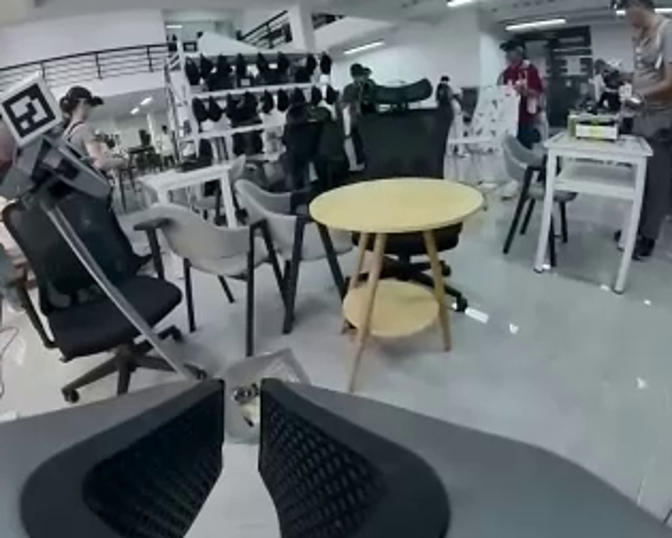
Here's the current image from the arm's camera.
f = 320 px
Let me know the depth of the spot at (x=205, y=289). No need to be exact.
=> Somewhere near 7 feet.
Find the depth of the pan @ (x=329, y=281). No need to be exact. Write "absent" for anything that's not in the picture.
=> absent
